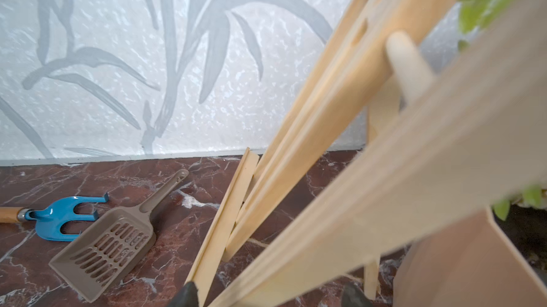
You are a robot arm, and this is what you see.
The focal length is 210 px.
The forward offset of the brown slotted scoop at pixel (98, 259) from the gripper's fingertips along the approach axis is 13.5cm.
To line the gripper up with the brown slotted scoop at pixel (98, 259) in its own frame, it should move 23.0cm left and 13.2cm down.
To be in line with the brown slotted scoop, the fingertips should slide 23.0cm left.
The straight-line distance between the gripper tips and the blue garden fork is 39.4cm.
